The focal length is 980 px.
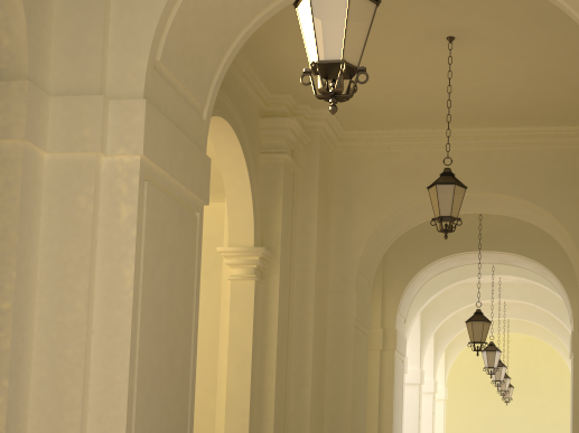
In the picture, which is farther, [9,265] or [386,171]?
[386,171]

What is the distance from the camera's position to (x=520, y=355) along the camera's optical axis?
4060 centimetres

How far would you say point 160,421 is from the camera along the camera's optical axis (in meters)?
7.75

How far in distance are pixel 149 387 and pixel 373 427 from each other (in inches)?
493

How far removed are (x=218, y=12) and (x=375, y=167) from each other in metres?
7.83

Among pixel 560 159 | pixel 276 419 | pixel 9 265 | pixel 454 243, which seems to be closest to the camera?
pixel 9 265

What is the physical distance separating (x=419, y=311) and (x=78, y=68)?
18.5 metres

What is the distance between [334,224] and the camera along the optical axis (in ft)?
52.6

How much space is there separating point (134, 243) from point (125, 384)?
1.04 meters

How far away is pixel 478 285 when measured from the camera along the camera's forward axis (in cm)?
2874

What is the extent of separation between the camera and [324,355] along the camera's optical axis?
1537 cm

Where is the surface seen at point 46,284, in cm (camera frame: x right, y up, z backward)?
(-177, -52, -743)

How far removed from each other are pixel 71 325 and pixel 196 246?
1706 millimetres

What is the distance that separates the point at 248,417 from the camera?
44.1 feet

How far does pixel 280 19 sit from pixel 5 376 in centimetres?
665

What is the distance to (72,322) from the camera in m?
7.31

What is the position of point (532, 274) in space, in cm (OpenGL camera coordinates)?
(618, -144, -2463)

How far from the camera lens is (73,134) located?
7623 mm

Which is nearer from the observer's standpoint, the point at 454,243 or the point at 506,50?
the point at 506,50

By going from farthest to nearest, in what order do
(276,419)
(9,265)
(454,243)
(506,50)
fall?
(454,243)
(276,419)
(506,50)
(9,265)

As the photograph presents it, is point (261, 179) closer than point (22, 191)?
No

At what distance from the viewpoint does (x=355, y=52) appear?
5639mm

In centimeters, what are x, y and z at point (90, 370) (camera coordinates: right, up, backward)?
(-146, -114, -730)
